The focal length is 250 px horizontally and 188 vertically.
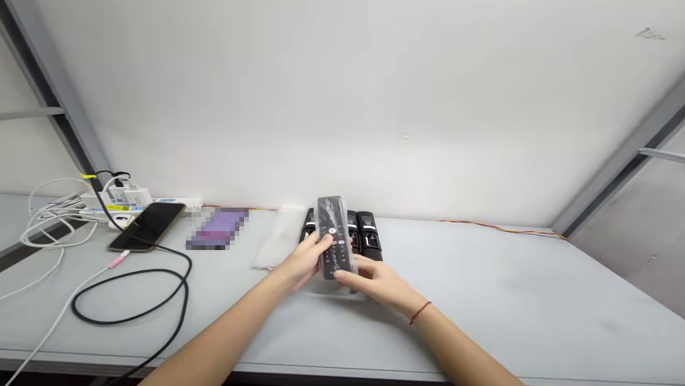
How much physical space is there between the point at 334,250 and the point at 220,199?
389 mm

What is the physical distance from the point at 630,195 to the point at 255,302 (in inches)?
34.24

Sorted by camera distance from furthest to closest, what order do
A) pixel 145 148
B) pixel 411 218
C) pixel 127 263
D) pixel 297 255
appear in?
1. pixel 411 218
2. pixel 145 148
3. pixel 127 263
4. pixel 297 255

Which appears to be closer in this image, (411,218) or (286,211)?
(286,211)

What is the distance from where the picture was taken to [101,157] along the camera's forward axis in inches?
20.07

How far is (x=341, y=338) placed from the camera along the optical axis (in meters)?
0.37

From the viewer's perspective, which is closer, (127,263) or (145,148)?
(127,263)

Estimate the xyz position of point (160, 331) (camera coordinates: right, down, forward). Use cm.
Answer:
(-23.4, 23.3, 31.6)

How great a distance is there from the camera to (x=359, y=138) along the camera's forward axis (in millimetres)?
581

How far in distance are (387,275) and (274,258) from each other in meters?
0.22

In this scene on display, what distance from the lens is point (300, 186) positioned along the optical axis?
1.970ft

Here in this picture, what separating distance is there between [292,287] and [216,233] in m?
0.25

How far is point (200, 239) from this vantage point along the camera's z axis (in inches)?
19.11

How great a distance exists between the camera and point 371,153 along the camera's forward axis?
0.60m

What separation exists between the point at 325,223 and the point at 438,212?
1.251ft

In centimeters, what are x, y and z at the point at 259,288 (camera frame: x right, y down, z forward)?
(-10.7, 16.1, 32.1)

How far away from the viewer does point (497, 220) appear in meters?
0.68

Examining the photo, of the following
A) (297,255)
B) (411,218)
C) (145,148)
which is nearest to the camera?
(297,255)

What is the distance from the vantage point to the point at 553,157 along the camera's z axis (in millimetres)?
617

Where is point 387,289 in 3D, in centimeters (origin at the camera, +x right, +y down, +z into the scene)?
(5.9, 16.8, 34.3)

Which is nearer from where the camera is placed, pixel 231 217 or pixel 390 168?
pixel 231 217

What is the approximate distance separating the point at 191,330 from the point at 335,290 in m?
0.21

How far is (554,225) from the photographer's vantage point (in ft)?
2.24
